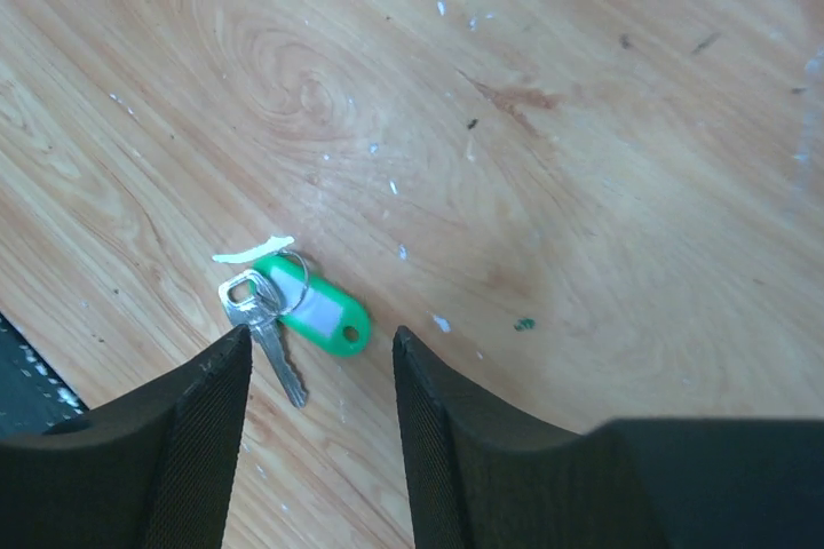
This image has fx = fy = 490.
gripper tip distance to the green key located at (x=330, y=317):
1.9cm
